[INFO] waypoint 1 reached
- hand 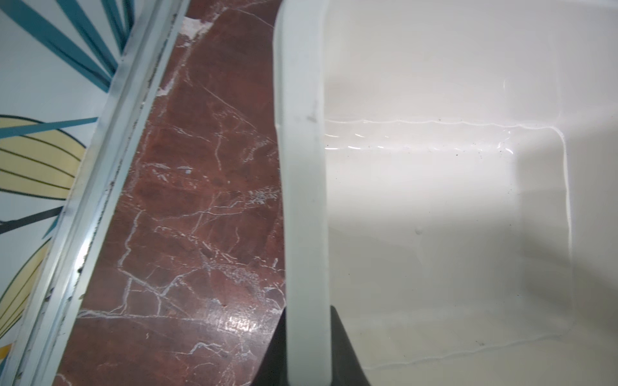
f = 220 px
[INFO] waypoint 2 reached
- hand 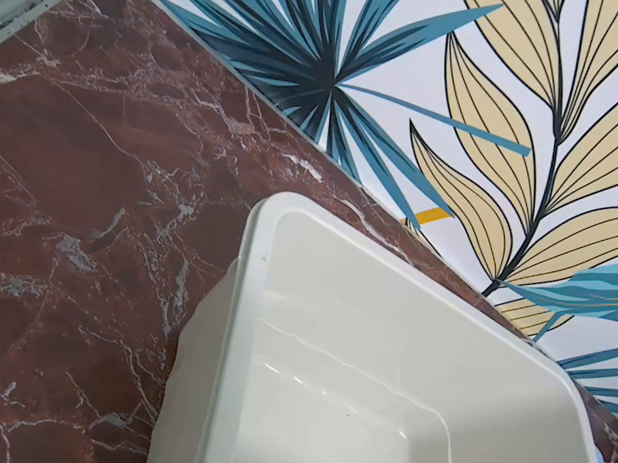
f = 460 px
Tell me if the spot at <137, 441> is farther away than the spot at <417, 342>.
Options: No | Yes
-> No
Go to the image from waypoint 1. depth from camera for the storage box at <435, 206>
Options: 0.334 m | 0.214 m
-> 0.214 m
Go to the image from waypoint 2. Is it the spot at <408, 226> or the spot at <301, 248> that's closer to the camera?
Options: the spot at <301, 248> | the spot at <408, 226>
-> the spot at <301, 248>
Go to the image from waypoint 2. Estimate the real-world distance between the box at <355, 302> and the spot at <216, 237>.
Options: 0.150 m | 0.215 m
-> 0.150 m
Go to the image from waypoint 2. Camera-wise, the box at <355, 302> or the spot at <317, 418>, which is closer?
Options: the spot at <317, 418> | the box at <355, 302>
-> the box at <355, 302>
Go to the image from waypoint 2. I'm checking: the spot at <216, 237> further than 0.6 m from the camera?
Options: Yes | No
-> No
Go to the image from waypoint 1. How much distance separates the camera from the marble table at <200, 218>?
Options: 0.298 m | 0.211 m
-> 0.211 m
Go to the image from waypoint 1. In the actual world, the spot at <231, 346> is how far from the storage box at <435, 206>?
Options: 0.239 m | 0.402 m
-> 0.239 m
